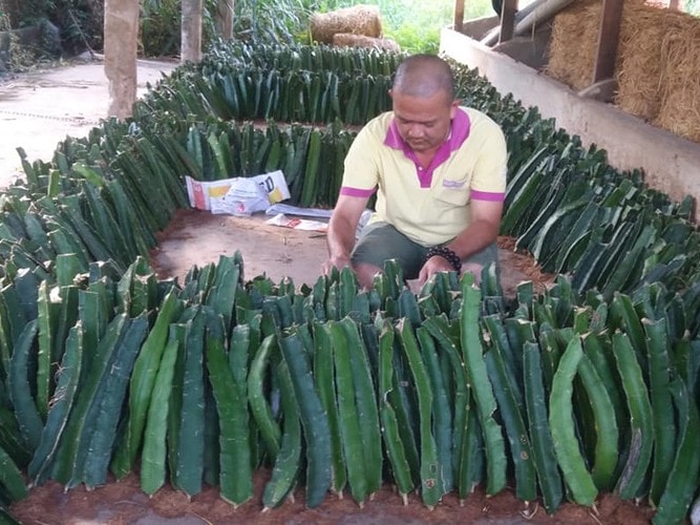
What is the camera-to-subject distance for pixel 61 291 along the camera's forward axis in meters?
2.61

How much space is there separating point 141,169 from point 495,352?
306 centimetres

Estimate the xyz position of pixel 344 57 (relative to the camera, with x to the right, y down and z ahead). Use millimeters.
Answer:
(-57, -2212, 8992)

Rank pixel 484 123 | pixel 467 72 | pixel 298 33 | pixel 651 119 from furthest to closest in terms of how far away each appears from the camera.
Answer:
pixel 298 33
pixel 467 72
pixel 651 119
pixel 484 123

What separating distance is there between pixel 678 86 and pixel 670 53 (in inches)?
16.6

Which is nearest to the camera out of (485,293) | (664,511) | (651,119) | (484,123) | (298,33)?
(664,511)

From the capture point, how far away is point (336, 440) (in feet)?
7.77

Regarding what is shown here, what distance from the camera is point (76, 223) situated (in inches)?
145

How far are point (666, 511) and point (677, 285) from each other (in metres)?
1.39

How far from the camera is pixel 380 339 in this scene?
2413mm

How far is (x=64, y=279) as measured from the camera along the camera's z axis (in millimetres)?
2737

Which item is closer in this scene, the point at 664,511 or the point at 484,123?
the point at 664,511

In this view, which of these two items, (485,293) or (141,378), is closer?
(141,378)

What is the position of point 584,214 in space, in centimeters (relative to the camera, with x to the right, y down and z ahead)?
(125, -25, 445)

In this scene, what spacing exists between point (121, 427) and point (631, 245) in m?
2.65

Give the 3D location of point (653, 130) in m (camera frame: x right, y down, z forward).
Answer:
(1.97, -0.85, 5.42)

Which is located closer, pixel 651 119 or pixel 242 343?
pixel 242 343

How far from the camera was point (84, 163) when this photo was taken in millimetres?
4433

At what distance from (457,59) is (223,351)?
993cm

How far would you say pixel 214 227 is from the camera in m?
5.49

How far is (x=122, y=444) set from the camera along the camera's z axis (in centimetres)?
240

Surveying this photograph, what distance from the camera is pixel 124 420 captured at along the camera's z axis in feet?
7.97

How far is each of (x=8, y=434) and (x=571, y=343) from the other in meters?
1.62
